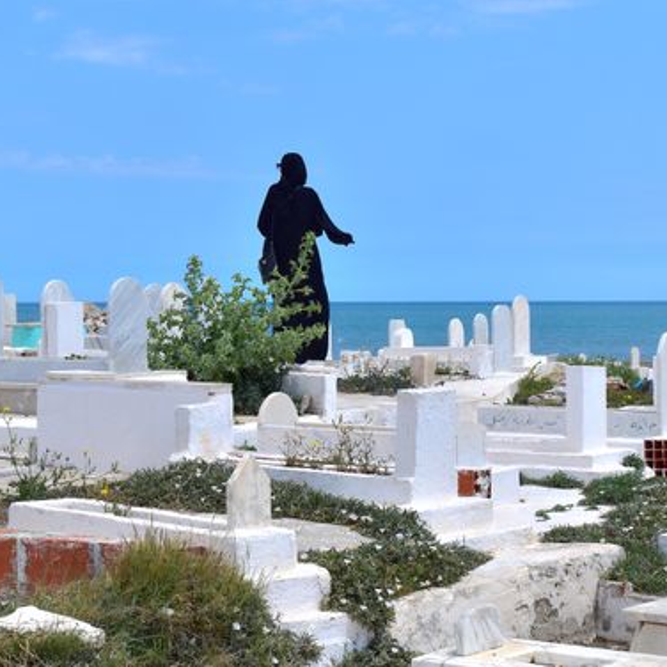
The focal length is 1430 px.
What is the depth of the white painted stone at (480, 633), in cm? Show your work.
Edge pixels: (455, 652), (507, 638)
Actual size ≈ 31.1 cm
Apparent size = √((507 − 455)² + (652 − 638)²) = 54 px
Depth = focal length × actual size / apparent size = 1430 × 31.1 / 54 = 823.6 cm
